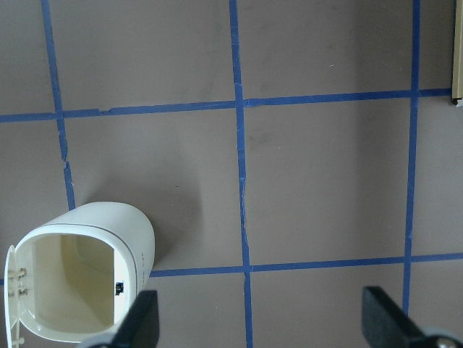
Q: Tell me the sideways distance I'd have to cover to line up with the lid at (13, 275). I need it in m. Round it.
A: 0.24 meters left.
Q: How far in the gripper's pointing direction does the lid at (13, 275) lie beyond the fingertips in m? Round it.
A: Roughly 0.18 meters.
